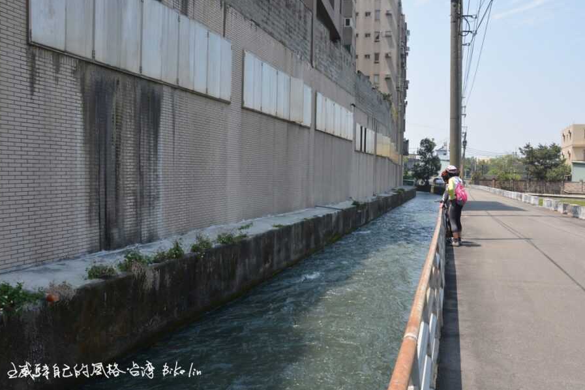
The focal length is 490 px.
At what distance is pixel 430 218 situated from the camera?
32.3 meters

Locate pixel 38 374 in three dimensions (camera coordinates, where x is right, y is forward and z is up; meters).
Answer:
(-2.96, 5.71, -2.08)

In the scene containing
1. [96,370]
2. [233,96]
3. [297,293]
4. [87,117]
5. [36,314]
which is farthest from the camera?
[233,96]

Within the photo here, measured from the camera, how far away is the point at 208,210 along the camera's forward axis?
13292 millimetres

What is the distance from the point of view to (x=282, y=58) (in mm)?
18489

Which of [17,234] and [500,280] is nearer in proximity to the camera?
[17,234]

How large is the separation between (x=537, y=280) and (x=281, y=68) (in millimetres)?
12140

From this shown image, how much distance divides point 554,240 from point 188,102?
1194 cm

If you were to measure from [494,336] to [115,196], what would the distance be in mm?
6958

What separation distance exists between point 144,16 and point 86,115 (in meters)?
2.89

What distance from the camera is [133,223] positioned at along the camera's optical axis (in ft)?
32.7

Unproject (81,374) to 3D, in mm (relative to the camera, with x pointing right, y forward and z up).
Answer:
(-2797, 6522, -2376)

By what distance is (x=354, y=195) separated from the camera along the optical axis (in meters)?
31.8

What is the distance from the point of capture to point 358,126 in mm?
33221

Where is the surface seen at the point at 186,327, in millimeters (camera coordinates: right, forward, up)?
(-1983, 9150, -2475)

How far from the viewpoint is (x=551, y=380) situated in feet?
16.8

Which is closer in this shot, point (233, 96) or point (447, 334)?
point (447, 334)

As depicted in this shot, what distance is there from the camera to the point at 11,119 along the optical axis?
7168mm

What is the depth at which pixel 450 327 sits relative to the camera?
6.86 metres

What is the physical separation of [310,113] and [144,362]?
16.1m

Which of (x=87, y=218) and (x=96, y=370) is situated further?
(x=87, y=218)

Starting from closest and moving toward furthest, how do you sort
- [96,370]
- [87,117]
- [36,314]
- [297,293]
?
[36,314] < [96,370] < [87,117] < [297,293]

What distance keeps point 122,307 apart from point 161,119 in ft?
16.3
